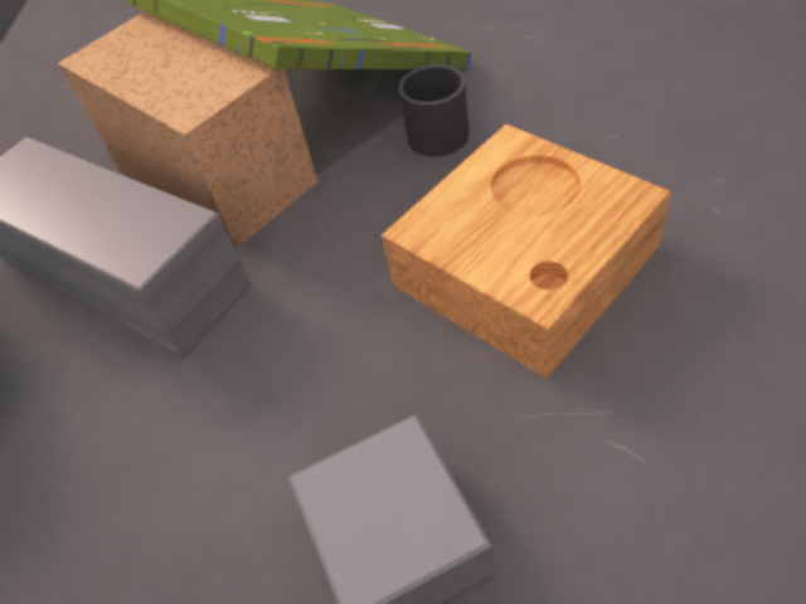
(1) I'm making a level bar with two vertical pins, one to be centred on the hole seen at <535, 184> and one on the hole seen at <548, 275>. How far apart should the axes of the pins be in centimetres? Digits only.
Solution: 4.7
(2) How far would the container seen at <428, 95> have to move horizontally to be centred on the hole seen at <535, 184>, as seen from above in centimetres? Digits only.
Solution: 8.4
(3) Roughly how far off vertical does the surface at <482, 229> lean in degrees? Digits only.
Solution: 90
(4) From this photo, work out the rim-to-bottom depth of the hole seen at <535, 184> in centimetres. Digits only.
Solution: 0.4
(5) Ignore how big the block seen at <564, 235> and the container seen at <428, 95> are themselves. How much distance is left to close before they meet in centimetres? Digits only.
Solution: 3.1
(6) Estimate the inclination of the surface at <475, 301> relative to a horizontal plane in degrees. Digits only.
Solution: 90
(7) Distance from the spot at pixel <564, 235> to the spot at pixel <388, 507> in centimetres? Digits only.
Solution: 11.7
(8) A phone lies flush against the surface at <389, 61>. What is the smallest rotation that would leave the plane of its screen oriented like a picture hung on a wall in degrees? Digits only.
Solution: 1
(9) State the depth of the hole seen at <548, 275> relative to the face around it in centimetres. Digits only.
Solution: 0.7
